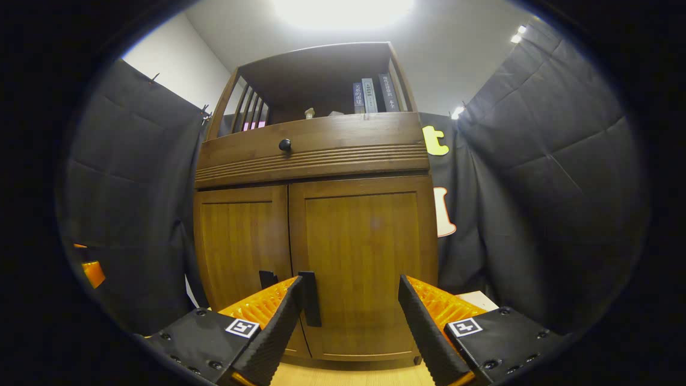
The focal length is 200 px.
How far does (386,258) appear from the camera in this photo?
321mm

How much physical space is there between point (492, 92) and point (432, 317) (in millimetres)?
1199

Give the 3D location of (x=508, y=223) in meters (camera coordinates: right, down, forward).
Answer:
(0.817, 0.165, 0.687)

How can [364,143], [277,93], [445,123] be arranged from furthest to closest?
[445,123] → [277,93] → [364,143]

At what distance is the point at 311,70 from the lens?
2.043ft

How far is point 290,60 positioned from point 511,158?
42.53 inches

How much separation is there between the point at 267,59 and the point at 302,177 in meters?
0.621

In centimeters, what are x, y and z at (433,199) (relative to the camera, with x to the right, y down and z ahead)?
(16.5, 1.2, 32.4)

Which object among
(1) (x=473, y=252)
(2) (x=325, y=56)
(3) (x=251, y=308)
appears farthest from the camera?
(1) (x=473, y=252)

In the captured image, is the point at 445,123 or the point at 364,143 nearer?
the point at 364,143

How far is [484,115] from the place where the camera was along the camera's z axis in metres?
0.827

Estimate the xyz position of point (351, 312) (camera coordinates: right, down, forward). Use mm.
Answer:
(14, 267, 312)

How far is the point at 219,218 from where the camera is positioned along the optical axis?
37.4 cm

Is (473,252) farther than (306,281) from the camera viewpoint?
Yes

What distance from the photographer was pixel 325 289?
0.325 metres

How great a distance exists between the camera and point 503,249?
685 millimetres

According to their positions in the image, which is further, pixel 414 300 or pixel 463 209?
pixel 463 209

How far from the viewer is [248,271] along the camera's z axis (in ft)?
1.142

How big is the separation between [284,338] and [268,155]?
0.379 m

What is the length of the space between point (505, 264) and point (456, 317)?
39.52 inches

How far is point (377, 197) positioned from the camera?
34.0 centimetres

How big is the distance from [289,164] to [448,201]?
3.365 feet

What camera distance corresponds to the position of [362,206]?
341 millimetres
